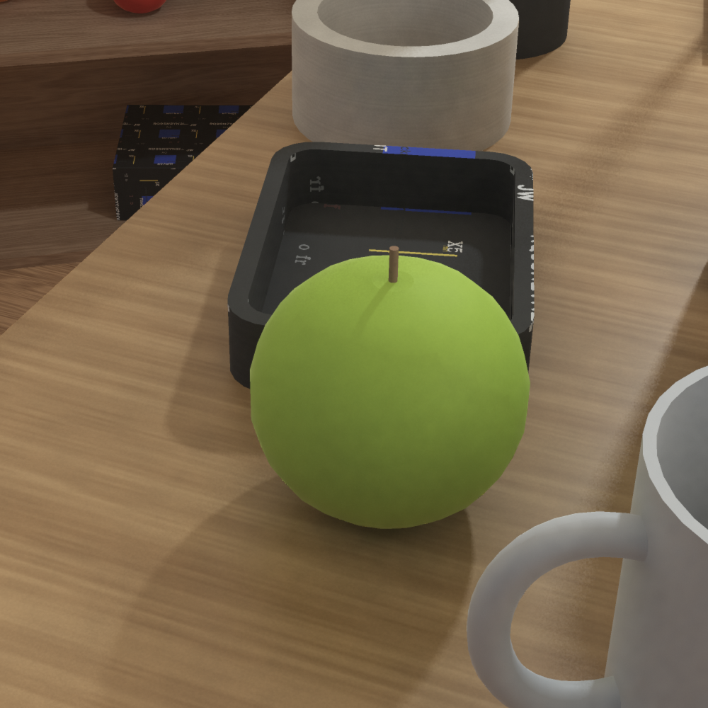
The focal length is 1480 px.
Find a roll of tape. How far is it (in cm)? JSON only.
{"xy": [404, 78], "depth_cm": 60.3}
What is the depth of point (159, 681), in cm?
38.0
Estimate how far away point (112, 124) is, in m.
2.155
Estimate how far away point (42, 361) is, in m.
0.499
